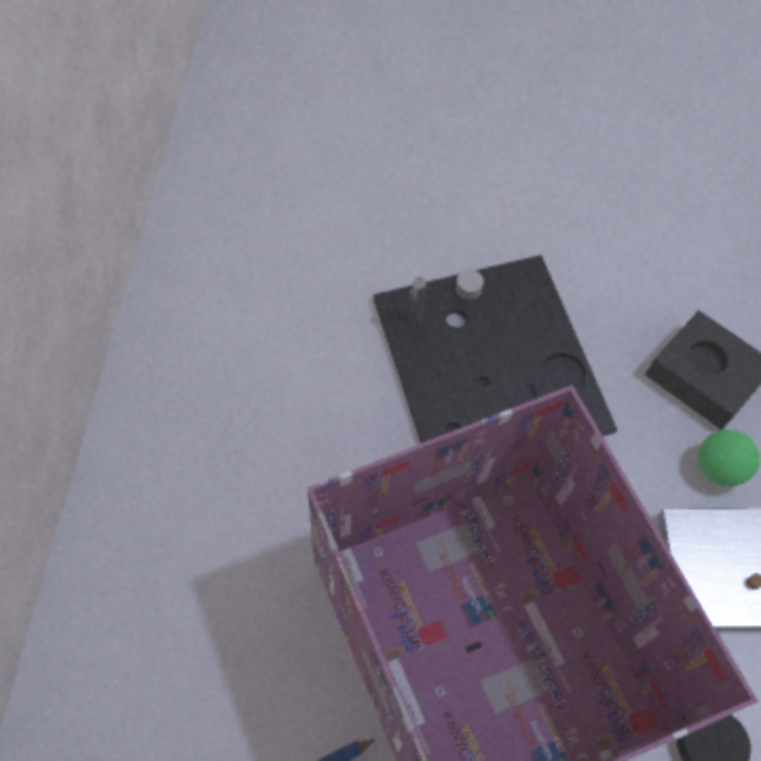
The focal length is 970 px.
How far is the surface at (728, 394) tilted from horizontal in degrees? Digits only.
1
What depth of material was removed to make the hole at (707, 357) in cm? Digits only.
1.0
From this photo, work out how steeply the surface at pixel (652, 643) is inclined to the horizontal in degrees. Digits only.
90
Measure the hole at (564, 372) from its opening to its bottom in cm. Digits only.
0.5
